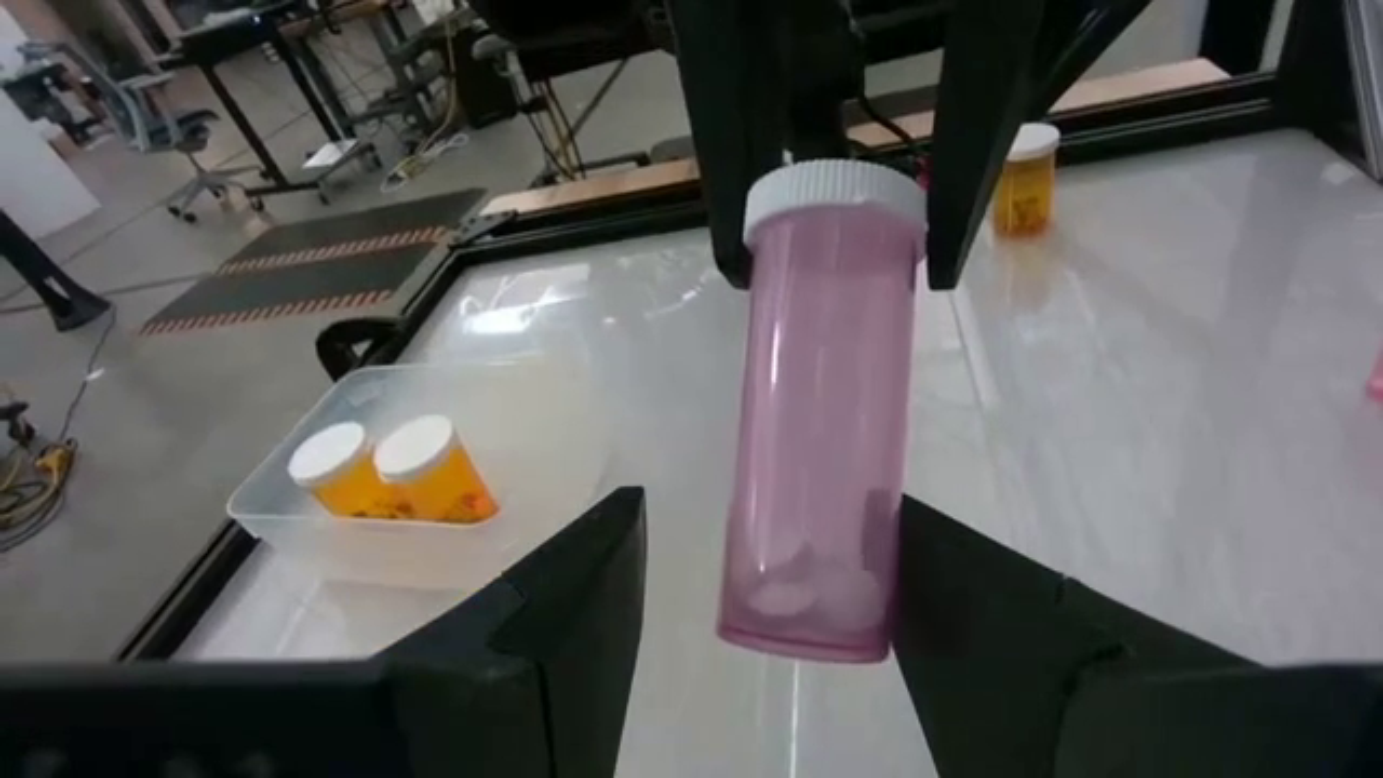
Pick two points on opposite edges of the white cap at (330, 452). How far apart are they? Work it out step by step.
True size ≈ 4.5 cm
Endpoints: (291, 472), (364, 436)
Apparent size = √((364 - 291)² + (472 - 436)²) = 81 px
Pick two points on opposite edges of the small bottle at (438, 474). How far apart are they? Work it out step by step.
True size ≈ 3.9 cm
Endpoints: (402, 494), (468, 458)
Apparent size = √((468 - 402)² + (494 - 458)²) = 75 px
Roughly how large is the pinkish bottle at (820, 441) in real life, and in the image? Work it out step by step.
True size ≈ 6.8 cm
Endpoints: (806, 658), (839, 160)
Apparent size = √((839 - 806)² + (658 - 160)²) = 499 px
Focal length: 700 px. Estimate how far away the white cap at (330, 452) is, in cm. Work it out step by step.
Depth = focal length · true size / apparent size = 700 · 4.5 / 81 = 38.9 cm
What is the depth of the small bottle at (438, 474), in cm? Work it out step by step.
Depth = focal length · true size / apparent size = 700 · 3.9 / 75 = 36.4 cm
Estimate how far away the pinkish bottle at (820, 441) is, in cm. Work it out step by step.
Depth = focal length · true size / apparent size = 700 · 6.8 / 499 = 9.5 cm
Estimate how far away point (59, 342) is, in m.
3.213
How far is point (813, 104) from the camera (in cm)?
57.3
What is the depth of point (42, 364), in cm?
305.8
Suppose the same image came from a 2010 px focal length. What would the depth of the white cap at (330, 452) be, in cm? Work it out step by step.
Depth = focal length · true size / apparent size = 2010 · 4.5 / 81 = 111.7 cm
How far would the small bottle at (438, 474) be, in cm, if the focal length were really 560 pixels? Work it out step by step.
Depth = focal length · true size / apparent size = 560 · 3.9 / 75 = 29.1 cm
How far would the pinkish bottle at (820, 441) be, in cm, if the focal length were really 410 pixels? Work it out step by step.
Depth = focal length · true size / apparent size = 410 · 6.8 / 499 = 5.6 cm
